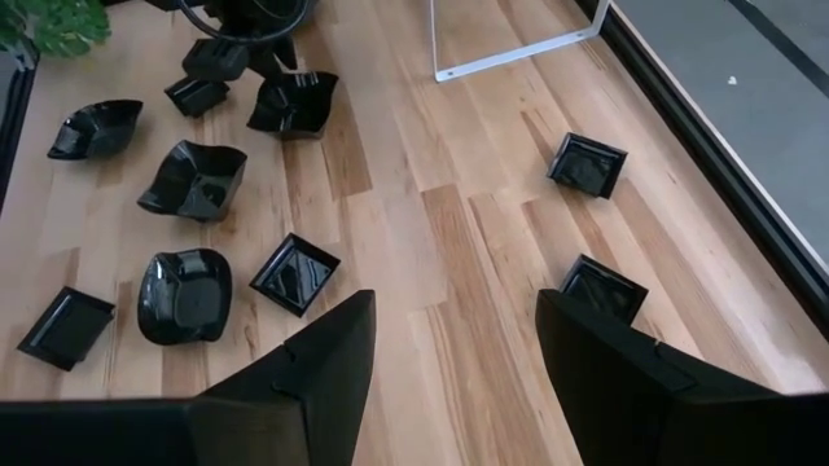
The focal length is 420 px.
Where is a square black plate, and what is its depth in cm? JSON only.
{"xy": [294, 273], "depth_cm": 38.6}
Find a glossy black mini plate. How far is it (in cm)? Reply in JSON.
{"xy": [593, 284], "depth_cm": 36.0}
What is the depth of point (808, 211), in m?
1.312
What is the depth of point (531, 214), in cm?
41.0
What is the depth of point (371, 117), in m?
0.484
